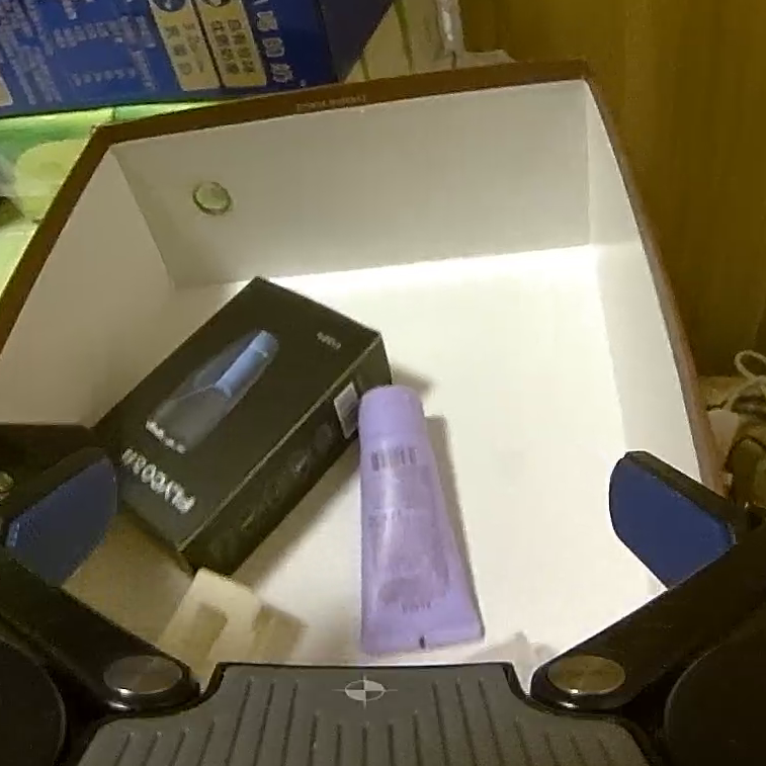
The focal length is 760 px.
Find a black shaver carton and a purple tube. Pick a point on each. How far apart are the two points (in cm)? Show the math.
Black shaver carton: pixel (255, 421), depth ≈ 30.7 cm
Purple tube: pixel (414, 532), depth ≈ 28.5 cm
Difference in the image plane ≈ 7.6 cm
Depth difference = 30.7 - 28.5 = 2.2 cm
Distance = √(difference in the image plane² + depth difference²) = √(7.6² + 2.2²) = 7.9 cm
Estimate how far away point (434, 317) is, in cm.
39.1
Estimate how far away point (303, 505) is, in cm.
32.4
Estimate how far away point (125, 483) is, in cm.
29.6
